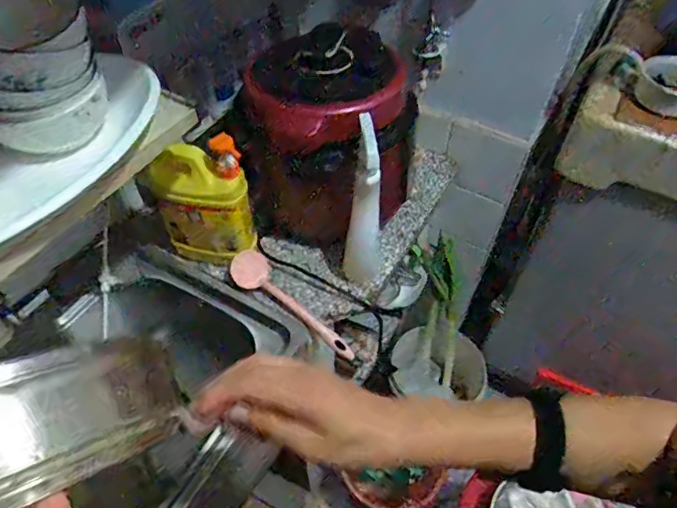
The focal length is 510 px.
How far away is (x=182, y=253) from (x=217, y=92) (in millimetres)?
277

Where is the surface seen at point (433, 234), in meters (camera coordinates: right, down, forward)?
(0.226, -0.046, 1.205)

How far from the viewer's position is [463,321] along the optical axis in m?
1.321

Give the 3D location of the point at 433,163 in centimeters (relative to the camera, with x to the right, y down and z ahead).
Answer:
(19.0, -18.0, 101.9)

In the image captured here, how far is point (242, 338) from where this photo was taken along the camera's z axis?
0.810m

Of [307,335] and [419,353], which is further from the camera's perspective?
[419,353]

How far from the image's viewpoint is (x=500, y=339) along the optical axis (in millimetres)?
1313

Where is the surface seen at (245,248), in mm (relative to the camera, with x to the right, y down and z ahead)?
(-149, -9, 816)

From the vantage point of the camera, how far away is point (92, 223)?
0.816m

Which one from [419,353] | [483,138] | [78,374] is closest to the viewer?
[78,374]

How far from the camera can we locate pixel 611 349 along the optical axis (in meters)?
1.098

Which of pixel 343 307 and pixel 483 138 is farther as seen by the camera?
pixel 483 138

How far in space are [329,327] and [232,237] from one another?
0.213m

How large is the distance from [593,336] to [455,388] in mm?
426

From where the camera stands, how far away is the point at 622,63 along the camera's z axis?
79.4 centimetres

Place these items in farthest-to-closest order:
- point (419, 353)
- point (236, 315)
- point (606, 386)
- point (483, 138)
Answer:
point (419, 353)
point (606, 386)
point (483, 138)
point (236, 315)

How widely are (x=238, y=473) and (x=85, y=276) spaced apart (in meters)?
0.574

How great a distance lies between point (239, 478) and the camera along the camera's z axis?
14.29 inches

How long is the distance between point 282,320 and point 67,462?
0.498 metres

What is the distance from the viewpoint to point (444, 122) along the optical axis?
98.5cm

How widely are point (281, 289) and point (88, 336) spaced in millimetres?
314

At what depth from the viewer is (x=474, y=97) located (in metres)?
0.908

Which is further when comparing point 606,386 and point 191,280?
point 606,386
